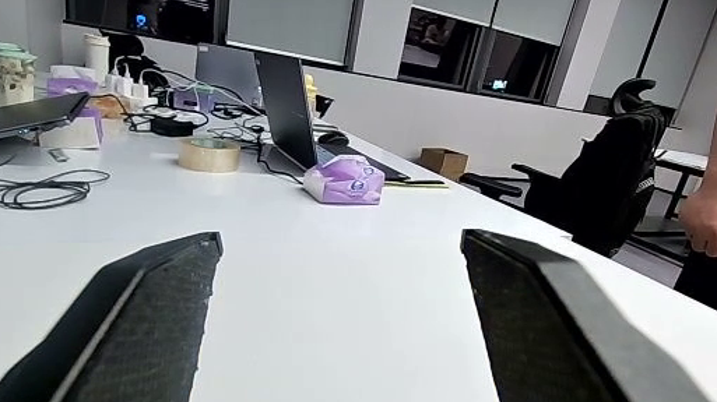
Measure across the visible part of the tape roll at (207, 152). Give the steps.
Real size ≈ 11.0 cm
Edges: (179, 151), (240, 158)
Size in the image = √((240 - 179)² + (158 - 151)²) = 61 px
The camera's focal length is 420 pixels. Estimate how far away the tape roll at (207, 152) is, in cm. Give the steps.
Depth = focal length × real size / size in the image = 420 × 11.0 / 61 = 75.7 cm
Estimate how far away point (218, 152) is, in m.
0.779
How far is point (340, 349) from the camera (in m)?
0.347
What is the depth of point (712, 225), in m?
0.642
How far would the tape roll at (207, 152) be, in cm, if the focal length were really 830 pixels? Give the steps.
Depth = focal length × real size / size in the image = 830 × 11.0 / 61 = 149.7 cm
